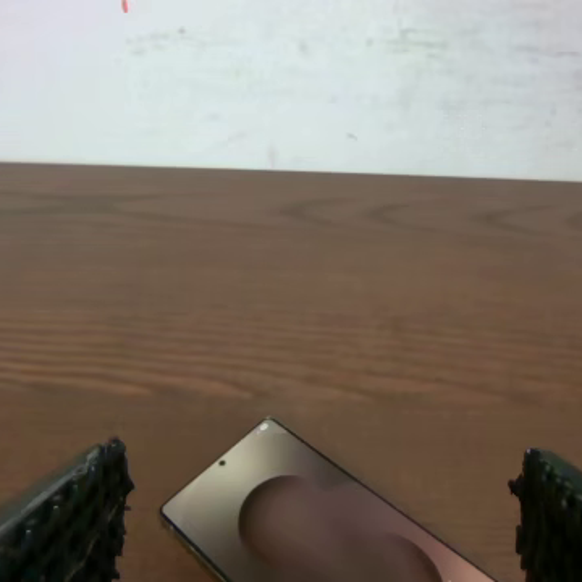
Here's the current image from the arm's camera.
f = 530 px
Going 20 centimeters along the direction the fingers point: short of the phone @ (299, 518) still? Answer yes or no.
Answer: No
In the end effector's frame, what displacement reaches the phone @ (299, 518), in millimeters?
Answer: Left by 16 millimeters / down by 134 millimeters / forward by 105 millimeters
